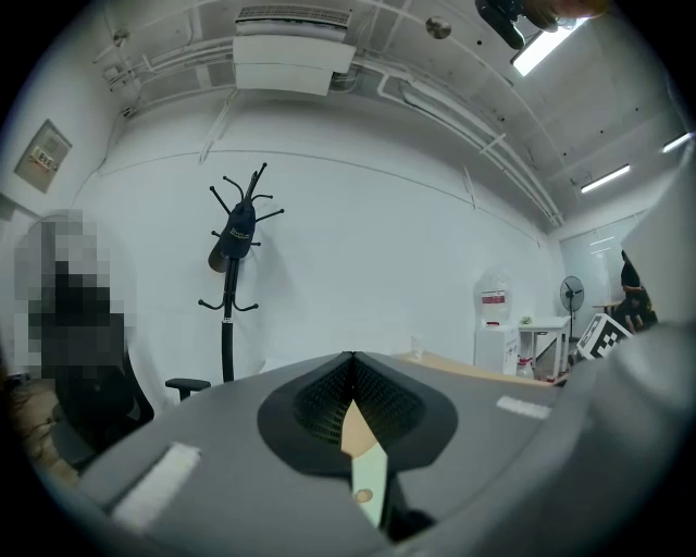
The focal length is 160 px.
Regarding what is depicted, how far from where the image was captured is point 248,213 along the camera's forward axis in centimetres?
60.0

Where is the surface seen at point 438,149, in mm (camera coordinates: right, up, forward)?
(1050, 1510, 1539)

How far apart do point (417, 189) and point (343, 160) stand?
0.663 meters

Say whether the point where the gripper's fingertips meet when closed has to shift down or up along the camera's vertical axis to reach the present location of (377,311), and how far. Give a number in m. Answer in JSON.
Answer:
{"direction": "down", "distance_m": 0.166}

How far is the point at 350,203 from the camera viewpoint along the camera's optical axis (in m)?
1.049

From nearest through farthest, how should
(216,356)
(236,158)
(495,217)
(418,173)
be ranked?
(216,356) < (236,158) < (418,173) < (495,217)

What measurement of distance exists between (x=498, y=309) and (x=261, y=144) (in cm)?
224.7

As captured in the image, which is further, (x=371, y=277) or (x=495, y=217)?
(x=495, y=217)

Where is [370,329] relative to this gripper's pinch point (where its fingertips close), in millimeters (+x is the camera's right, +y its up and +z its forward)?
(107, -264, 830)

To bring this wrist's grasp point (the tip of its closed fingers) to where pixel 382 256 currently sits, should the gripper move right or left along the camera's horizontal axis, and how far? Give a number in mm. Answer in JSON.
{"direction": "right", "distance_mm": 195}

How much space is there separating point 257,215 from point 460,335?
5.539 feet

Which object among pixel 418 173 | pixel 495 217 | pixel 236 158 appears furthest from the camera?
pixel 495 217

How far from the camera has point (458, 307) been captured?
3.853ft

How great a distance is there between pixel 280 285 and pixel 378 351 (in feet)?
2.267

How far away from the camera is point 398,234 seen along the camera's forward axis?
1.113 m

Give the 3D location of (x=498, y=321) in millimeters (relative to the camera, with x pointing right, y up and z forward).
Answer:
(1191, -371, 1036)

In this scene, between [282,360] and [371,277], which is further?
[371,277]

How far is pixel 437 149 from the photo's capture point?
5.016ft

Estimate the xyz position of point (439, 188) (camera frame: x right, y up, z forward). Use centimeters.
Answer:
(85.8, 83.9, 136.4)

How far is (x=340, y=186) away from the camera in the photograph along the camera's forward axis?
1054 millimetres

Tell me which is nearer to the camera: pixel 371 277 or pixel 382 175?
pixel 371 277

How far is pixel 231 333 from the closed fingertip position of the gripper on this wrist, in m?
0.736

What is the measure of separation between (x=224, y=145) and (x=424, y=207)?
1672 millimetres

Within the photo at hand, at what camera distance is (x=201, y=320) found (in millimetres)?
685

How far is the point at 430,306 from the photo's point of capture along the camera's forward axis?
109.1 cm

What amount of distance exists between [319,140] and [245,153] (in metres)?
0.577

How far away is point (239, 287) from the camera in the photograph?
30.63 inches
